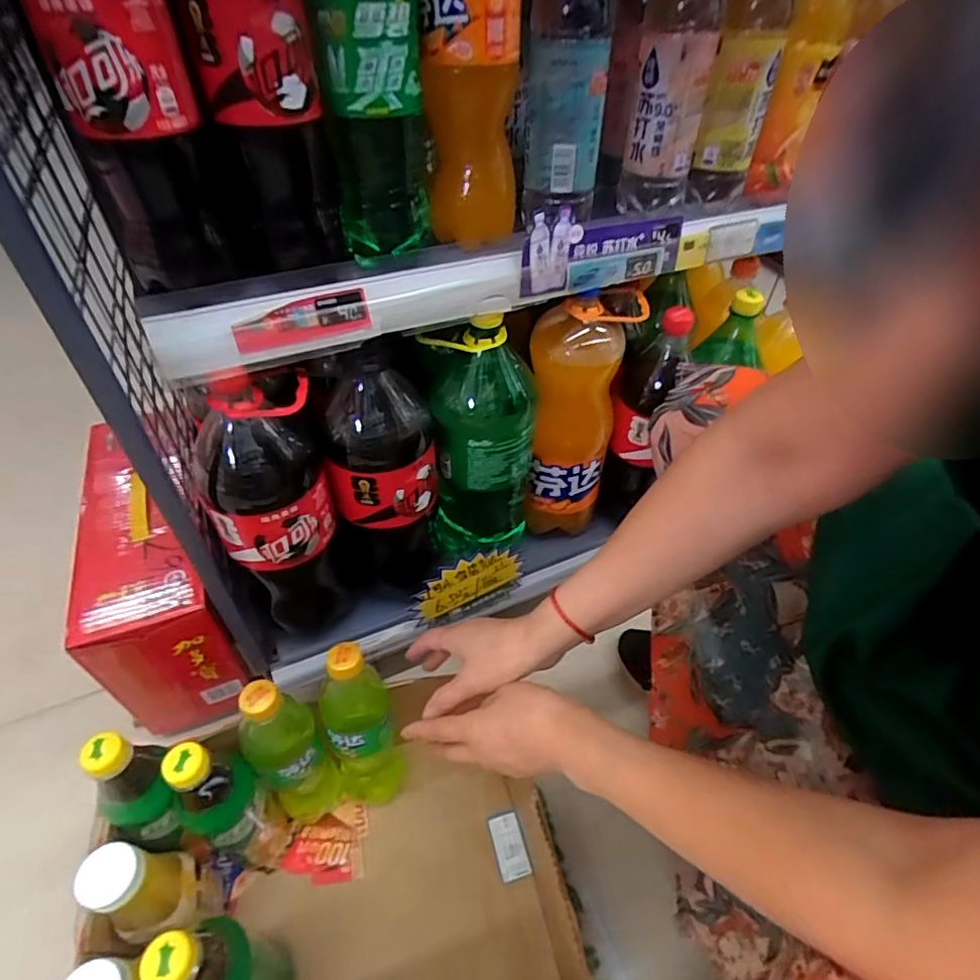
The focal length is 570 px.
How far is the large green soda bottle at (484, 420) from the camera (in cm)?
63.0
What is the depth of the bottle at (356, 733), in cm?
55.9
